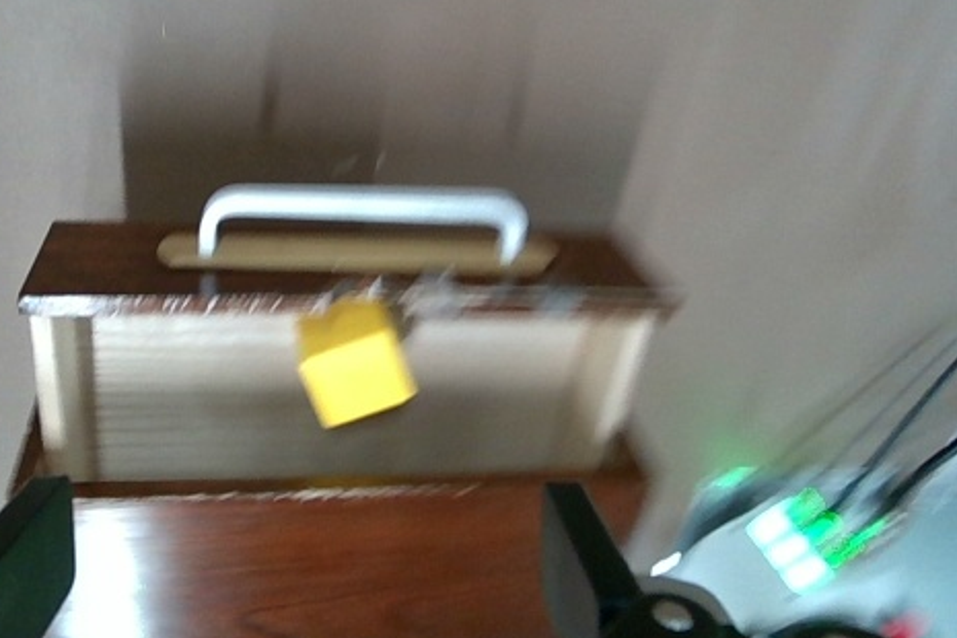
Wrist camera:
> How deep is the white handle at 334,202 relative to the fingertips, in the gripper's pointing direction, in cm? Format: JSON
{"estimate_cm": 23.7}
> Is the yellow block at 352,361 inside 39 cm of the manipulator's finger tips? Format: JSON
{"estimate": true}
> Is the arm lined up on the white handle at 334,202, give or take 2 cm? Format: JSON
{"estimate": false}
